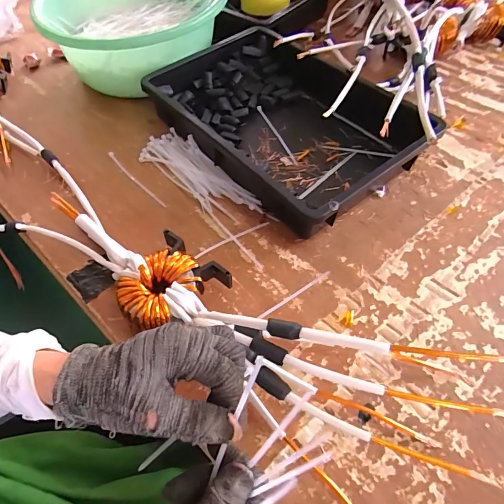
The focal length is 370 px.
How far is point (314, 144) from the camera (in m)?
0.502
